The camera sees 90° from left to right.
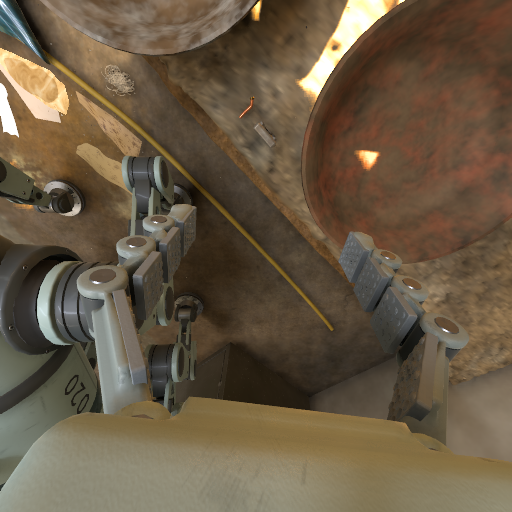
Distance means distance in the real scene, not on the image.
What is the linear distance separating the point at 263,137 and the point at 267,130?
16 millimetres

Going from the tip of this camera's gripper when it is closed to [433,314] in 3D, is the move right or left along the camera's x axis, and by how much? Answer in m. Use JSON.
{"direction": "right", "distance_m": 0.058}

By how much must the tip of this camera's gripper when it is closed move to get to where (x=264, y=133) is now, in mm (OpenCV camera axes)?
(4, -178, 234)

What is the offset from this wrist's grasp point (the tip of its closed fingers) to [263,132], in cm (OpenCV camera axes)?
(0.2, -17.9, 23.3)

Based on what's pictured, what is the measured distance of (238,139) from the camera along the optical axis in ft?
1.394

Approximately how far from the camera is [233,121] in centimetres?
41.2

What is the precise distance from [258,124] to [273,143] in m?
0.035

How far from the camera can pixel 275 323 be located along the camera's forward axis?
2.830 ft

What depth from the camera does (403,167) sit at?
1.433 ft

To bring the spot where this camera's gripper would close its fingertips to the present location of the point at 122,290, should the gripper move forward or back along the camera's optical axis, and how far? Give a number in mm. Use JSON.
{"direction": "back", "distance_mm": 68}

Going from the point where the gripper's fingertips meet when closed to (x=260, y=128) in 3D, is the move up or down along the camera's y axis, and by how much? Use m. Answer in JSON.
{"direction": "up", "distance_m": 0.184}

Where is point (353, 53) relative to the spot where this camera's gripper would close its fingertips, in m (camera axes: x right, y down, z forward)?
(0.104, -0.227, 0.143)

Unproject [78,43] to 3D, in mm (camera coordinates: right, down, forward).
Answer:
(-345, -413, 491)

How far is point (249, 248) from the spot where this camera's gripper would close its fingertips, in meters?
0.566

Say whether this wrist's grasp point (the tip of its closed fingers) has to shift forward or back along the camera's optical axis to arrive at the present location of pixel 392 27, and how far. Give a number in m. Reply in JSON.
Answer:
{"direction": "forward", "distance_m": 0.137}

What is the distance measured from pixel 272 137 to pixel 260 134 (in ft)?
0.072

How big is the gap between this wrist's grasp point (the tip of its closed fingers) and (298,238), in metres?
0.557

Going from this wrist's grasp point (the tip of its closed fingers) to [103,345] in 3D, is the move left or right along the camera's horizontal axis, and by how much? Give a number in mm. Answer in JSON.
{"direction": "left", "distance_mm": 51}

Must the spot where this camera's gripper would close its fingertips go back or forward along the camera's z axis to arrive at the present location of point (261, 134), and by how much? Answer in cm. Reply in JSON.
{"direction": "forward", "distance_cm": 23.5}

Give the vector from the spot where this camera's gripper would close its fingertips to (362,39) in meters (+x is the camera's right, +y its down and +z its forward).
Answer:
(0.111, -0.235, 0.134)
